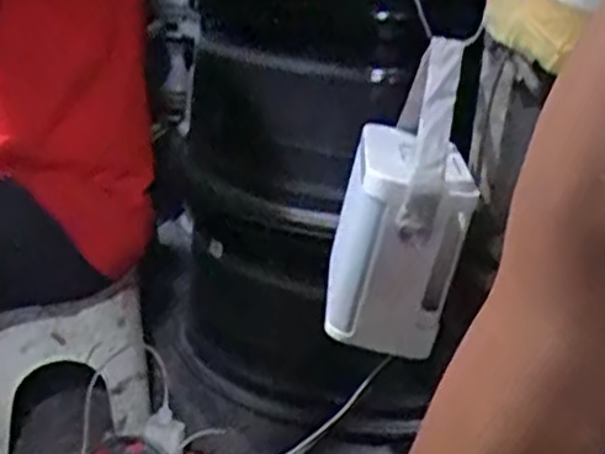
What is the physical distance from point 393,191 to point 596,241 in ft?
1.274

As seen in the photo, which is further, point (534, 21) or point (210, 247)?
point (210, 247)

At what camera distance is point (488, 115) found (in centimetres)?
71.9

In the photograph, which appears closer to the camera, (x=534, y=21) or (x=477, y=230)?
(x=534, y=21)

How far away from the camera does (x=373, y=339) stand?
0.717m

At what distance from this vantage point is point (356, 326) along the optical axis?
71.6 centimetres

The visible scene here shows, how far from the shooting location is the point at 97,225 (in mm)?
914

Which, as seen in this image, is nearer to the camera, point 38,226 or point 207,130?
point 38,226

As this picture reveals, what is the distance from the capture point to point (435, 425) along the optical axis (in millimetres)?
381

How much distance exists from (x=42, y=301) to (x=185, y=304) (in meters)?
0.347

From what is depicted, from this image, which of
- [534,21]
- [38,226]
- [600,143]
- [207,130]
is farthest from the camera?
[207,130]

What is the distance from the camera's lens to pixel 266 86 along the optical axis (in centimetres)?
110.7

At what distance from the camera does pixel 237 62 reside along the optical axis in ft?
3.490

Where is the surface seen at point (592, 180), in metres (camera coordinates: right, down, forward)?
(0.101, -0.016, 0.289)

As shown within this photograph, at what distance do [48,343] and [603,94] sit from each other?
2.550 ft

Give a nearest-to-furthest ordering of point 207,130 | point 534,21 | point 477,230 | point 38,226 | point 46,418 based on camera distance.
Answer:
point 534,21 < point 477,230 < point 38,226 < point 46,418 < point 207,130

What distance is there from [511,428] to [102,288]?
0.697 meters

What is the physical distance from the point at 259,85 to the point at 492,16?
452 mm

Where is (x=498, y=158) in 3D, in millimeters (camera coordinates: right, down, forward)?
(173, -60, 728)

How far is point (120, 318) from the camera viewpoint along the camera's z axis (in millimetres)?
971

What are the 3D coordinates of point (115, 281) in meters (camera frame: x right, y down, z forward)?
(-0.224, 0.066, 0.968)

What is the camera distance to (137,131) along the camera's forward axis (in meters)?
0.932

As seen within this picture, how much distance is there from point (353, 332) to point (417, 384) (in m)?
0.365
